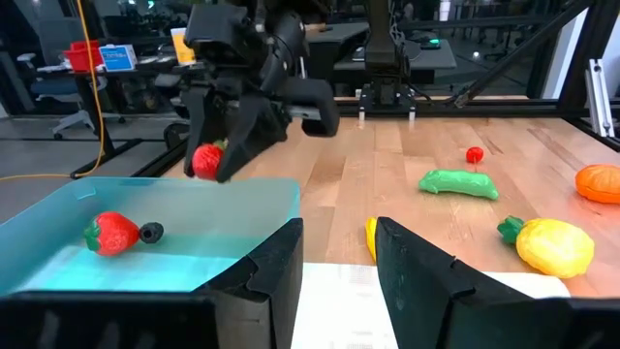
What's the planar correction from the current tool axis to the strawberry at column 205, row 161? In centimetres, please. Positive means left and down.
[10.1, 2.2]
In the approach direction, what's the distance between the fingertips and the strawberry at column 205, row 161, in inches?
6.1
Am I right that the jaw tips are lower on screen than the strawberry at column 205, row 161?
yes
